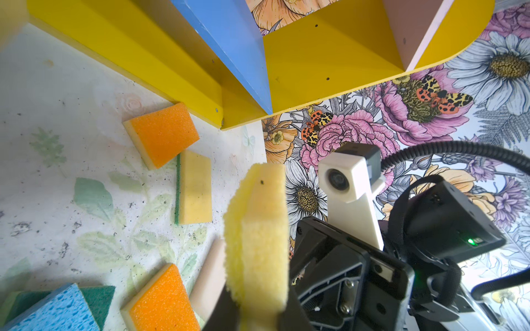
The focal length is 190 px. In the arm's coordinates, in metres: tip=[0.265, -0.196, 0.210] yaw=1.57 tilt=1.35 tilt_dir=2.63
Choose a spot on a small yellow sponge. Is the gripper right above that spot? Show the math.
Small yellow sponge: at (194, 164)
Spot straight below the gripper: (46, 274)
Gap right in the picture ≈ 0.123 m
Gap up in the picture ≈ 0.165 m
Picture right, in the arm's axes = (cos(yaw), sin(yaw)) = (cos(1.57), sin(1.57)) = (0.001, 1.000)
Picture up, in the arm's axes = (-sin(yaw), cos(yaw)) = (-1.000, 0.001)
Move = gap right * picture right + gap up * picture up = 0.123 * (0.001, 1.000) + 0.165 * (-1.000, 0.001) = (-0.165, 0.123) m
Target = tip + move = (0.265, -0.196) + (-0.165, 0.123) = (0.100, -0.073) m
Length of the move = sqrt((-0.165)^2 + 0.123^2) = 0.206 m
Lined up (within 0.02 m)? 0.206 >= 0.02, so no
